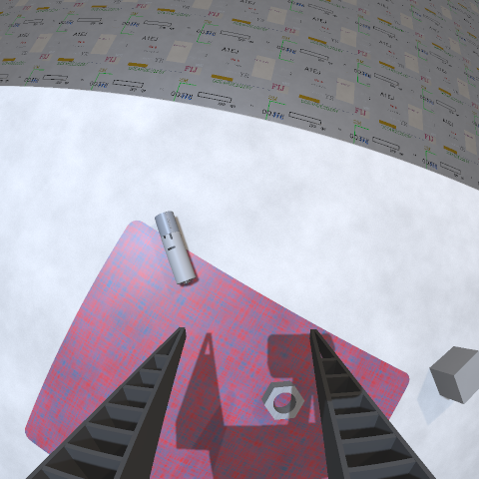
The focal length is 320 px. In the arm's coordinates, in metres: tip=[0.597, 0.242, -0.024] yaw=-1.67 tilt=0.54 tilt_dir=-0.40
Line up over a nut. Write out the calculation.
Nut: pixel (287, 408)
Going straight down, the gripper lands at: (237, 321)
Gap right in the picture ≈ 0.037 m
Gap up in the picture ≈ -0.067 m
Picture right, in the arm's axes = (cos(yaw), sin(yaw)) = (cos(-1.67), sin(-1.67)) = (-0.099, -0.995)
Picture up, in the arm's axes = (-sin(yaw), cos(yaw)) = (0.995, -0.099)
Move = gap right × picture right + gap up × picture up = 0.037 × (-0.099, -0.995) + (-0.067) × (0.995, -0.099) = (-0.070, -0.030) m
Goal = tip + move = (0.597, 0.242) + (-0.070, -0.030) = (0.527, 0.212) m
Distance to move = √((-0.070)² + (-0.030)²) = 0.076 m
Already lined up (within 0.02 m)? 0.076 ≥ 0.02, so no
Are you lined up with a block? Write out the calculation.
Block: pixel (459, 373)
Going straight down, the gripper lands at: (237, 321)
Gap right in the picture ≈ 0.179 m
Gap up in the picture ≈ -0.052 m
Picture right, in the arm's axes = (cos(yaw), sin(yaw)) = (cos(-1.67), sin(-1.67)) = (-0.099, -0.995)
Picture up, in the arm's axes = (-sin(yaw), cos(yaw)) = (0.995, -0.099)
Move = gap right × picture right + gap up × picture up = 0.179 × (-0.099, -0.995) + (-0.052) × (0.995, -0.099) = (-0.069, -0.173) m
Goal = tip + move = (0.597, 0.242) + (-0.069, -0.173) = (0.528, 0.069) m
Distance to move = √((-0.069)² + (-0.173)²) = 0.186 m
Lined up (within 0.02 m)? 0.186 ≥ 0.02, so no
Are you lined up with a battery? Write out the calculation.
Battery: pixel (175, 247)
Going straight down, the gripper lands at: (237, 321)
Gap right in the picture ≈ -0.044 m
Gap up in the picture ≈ 0.051 m
Picture right, in the arm's axes = (cos(yaw), sin(yaw)) = (cos(-1.67), sin(-1.67)) = (-0.099, -0.995)
Picture up, in the arm's axes = (-sin(yaw), cos(yaw)) = (0.995, -0.099)
Move = gap right × picture right + gap up × picture up = -0.044 × (-0.099, -0.995) + 0.051 × (0.995, -0.099) = (0.055, 0.039) m
Goal = tip + move = (0.597, 0.242) + (0.055, 0.039) = (0.652, 0.281) m
Distance to move = √(0.055² + 0.039²) = 0.067 m
Lined up (within 0.02 m)? 0.067 ≥ 0.02, so no
